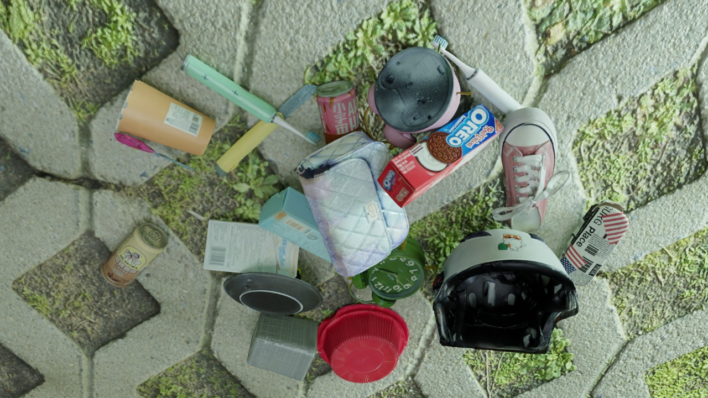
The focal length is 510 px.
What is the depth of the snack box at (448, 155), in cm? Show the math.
Endpoints: (386, 192), (493, 114)
Real size ≈ 18.9 cm
Size in the image = sqrt((493 - 386)^2 + (192 - 114)^2) = 132 px
Depth = focal length * real size / size in the image = 510 * 18.9 / 132 = 73.0 cm
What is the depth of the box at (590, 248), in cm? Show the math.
Endpoints: (619, 204), (568, 276)
Real size ≈ 15.5 cm
Size in the image = sqrt((619 - 568)^2 + (276 - 204)^2) = 88 px
Depth = focal length * real size / size in the image = 510 * 15.5 / 88 = 89.8 cm
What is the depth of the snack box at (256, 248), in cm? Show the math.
Endpoints: (205, 244), (298, 253)
Real size ≈ 15.9 cm
Size in the image = sqrt((298 - 205)^2 + (253 - 244)^2) = 93 px
Depth = focal length * real size / size in the image = 510 * 15.9 / 93 = 87.2 cm
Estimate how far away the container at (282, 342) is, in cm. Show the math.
Endpoints: (252, 334), (315, 353)
Real size ≈ 12.5 cm
Size in the image = sqrt((315 - 252)^2 + (353 - 334)^2) = 66 px
Depth = focal length * real size / size in the image = 510 * 12.5 / 66 = 96.6 cm
